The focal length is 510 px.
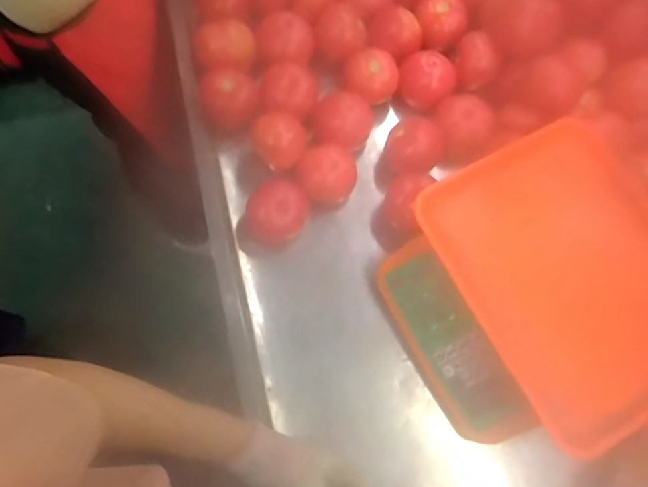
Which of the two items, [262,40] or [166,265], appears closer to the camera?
[262,40]

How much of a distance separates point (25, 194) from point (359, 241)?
1238 millimetres

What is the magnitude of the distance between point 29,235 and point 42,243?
0.045 meters

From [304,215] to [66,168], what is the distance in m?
1.133

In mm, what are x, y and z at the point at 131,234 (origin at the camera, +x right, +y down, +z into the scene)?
(-565, -26, 1502)

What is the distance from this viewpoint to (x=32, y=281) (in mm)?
1491

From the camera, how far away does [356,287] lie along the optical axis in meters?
0.629

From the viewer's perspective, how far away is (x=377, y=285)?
0.616 m

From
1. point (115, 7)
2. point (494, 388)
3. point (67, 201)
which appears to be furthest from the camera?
point (67, 201)

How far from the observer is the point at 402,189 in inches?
24.25

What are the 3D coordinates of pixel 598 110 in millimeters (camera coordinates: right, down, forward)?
(329, -159, 615)

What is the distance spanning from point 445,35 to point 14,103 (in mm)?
1328

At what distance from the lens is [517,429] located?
0.529 metres

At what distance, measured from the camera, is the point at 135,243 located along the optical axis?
1503 mm

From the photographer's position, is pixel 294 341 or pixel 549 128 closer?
pixel 549 128

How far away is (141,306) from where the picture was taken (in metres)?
1.491

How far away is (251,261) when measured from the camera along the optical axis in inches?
24.64

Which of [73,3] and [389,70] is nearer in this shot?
[73,3]

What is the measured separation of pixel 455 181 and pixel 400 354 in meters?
0.211

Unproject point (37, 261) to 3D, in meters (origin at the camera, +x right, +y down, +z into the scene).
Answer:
(-0.836, 0.052, 1.494)

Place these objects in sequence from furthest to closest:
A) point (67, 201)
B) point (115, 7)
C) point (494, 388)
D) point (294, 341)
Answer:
point (67, 201), point (115, 7), point (294, 341), point (494, 388)

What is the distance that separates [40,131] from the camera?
4.755 feet

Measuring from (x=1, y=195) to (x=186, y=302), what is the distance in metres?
0.613
